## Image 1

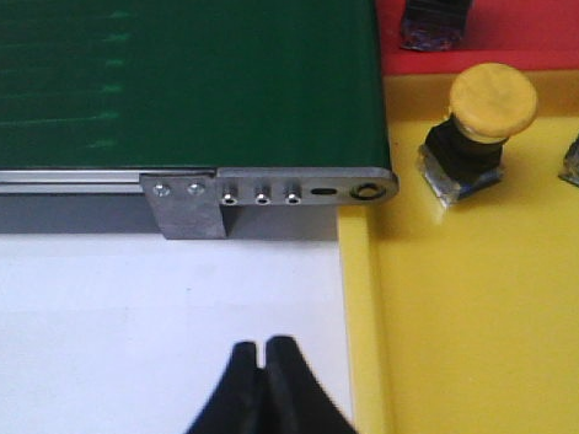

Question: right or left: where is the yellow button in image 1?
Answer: right

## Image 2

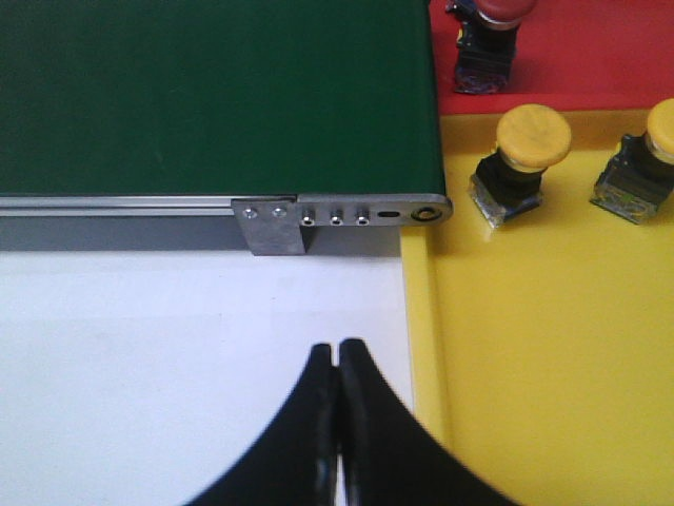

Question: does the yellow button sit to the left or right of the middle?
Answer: right

